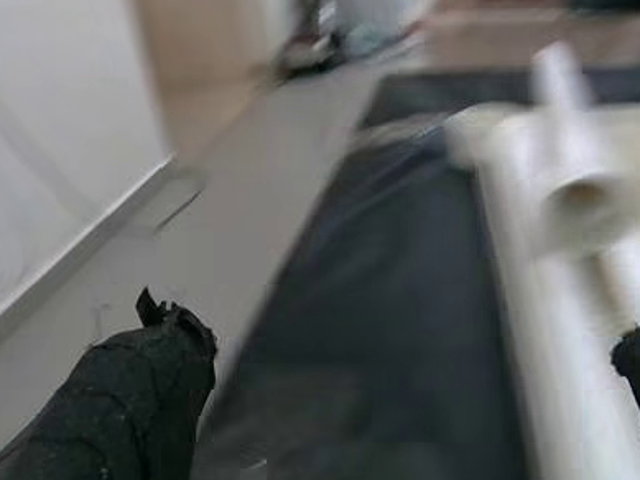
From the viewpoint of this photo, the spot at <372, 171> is 55.7 centimetres away.
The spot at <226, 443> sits 30.9 centimetres from the camera.
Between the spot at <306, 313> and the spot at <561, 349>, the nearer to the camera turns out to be the spot at <561, 349>.
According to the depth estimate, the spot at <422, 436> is 29.4 centimetres from the camera.
